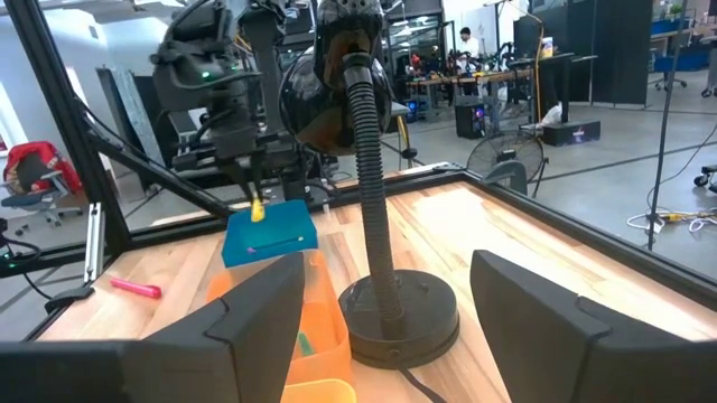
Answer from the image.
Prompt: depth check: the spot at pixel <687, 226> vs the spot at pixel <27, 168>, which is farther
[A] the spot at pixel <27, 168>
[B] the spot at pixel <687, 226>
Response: [A]

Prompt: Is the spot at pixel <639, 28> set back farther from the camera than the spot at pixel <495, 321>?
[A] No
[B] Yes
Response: [B]

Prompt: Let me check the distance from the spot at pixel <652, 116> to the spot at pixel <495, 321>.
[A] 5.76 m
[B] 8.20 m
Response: [A]

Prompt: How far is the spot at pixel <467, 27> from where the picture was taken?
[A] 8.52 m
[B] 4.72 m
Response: [B]

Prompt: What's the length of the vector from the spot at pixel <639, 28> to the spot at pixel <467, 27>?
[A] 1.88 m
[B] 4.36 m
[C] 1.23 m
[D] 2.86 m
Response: [A]

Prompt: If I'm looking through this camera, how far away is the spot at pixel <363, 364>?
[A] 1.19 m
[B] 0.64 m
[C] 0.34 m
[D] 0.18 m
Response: [C]

